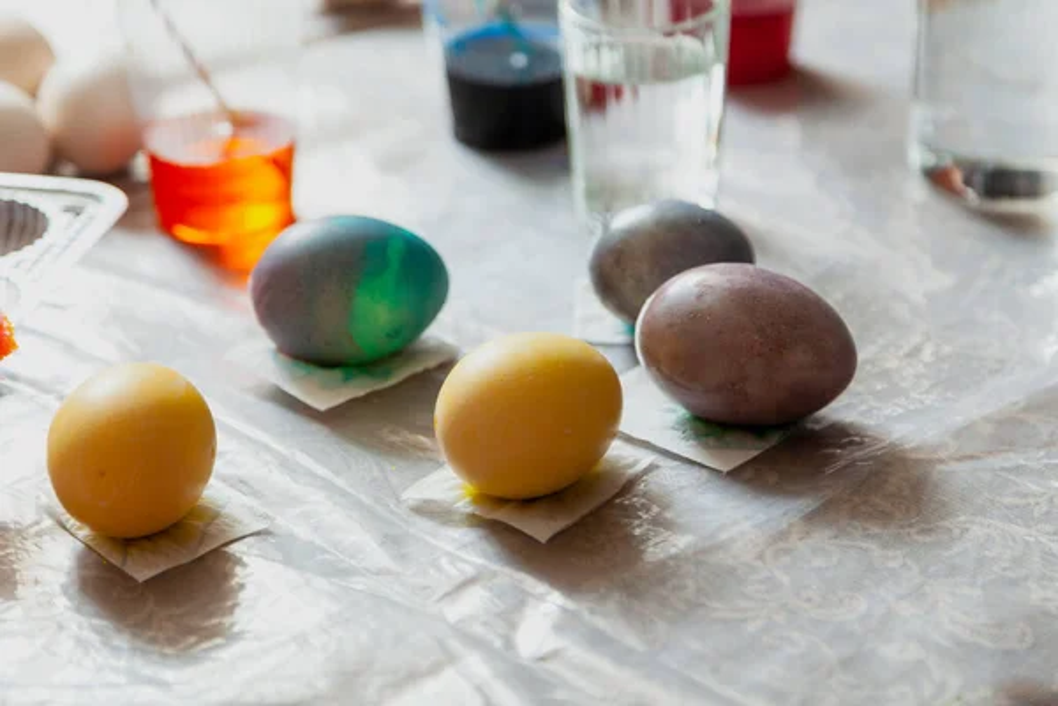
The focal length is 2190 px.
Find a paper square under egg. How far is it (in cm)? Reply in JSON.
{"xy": [536, 509], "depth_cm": 59.8}
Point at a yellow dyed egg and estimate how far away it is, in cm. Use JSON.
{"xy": [528, 413], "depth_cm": 57.9}
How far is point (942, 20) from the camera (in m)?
0.76
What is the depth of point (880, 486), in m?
0.61
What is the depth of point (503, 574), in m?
0.58
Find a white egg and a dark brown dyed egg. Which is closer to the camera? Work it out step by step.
White egg: pixel (90, 115), depth ≈ 78.6 cm
Dark brown dyed egg: pixel (745, 345), depth ≈ 59.9 cm
Comparison: 59.9 < 78.6
Closer to the camera: dark brown dyed egg
